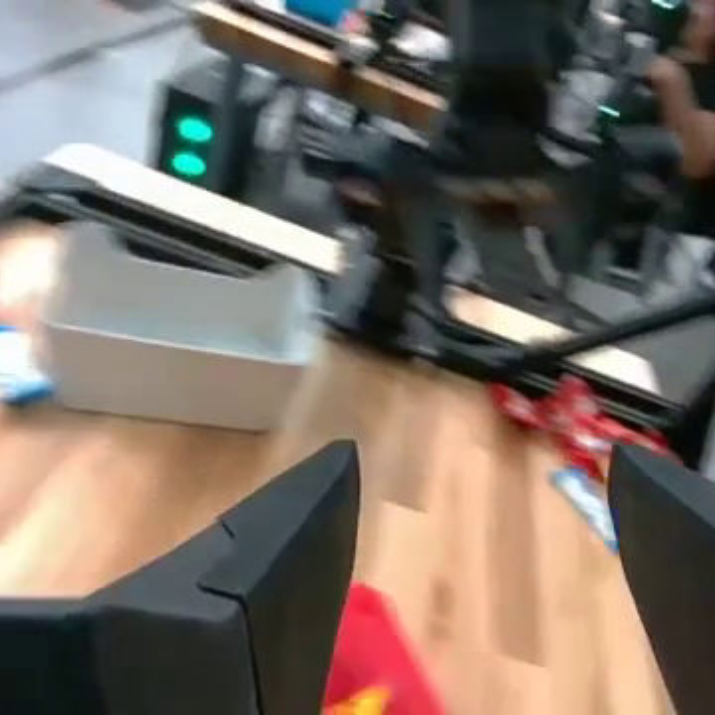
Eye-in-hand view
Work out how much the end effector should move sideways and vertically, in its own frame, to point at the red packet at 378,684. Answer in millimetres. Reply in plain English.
The alignment correction needed for the red packet at 378,684 in the gripper's own frame is 41mm left and 233mm down.

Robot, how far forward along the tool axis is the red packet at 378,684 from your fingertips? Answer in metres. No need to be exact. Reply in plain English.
Along the tool axis, the red packet at 378,684 sits beyond the tool tip by 0.18m.

